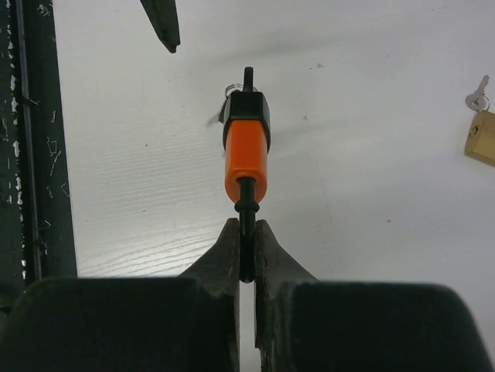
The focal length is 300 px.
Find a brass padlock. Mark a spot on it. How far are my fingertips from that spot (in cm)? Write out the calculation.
Where the fingertips would meet: pixel (248, 227), depth ~ 14.9 cm
Brass padlock: pixel (480, 143), depth ~ 29.2 cm
Forward = object depth - fingertip depth = 29.2 - 14.9 = 14.3 cm
Right of the fingertips ~ 22.5 cm
Down from the fingertips ~ -6.3 cm
Total distance = sqrt(forward**2 + right**2 + down**2) = sqrt(14.3**2 + 22.5**2 + (-6.3)**2) = 27.4 cm
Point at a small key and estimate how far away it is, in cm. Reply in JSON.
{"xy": [476, 101], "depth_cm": 31.4}
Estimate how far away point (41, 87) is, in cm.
31.9
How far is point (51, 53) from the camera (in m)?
0.32
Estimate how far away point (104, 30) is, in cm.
31.7
